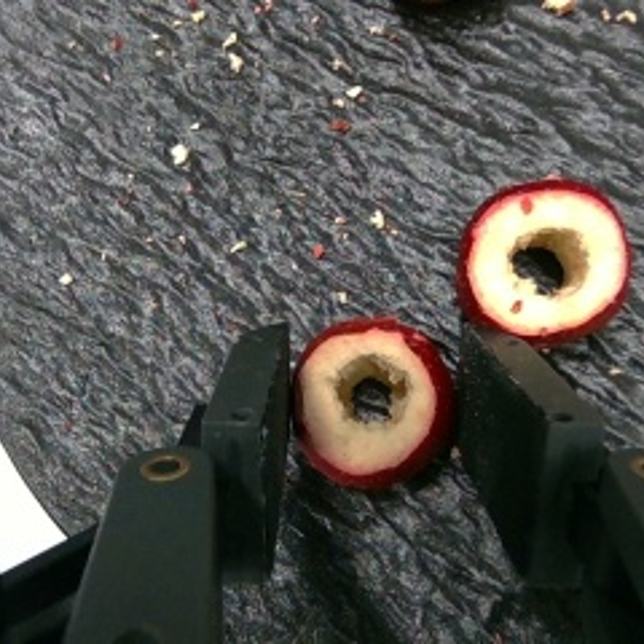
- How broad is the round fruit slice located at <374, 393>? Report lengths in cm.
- 2.4 centimeters
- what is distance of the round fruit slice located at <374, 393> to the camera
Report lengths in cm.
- 10.0 centimeters
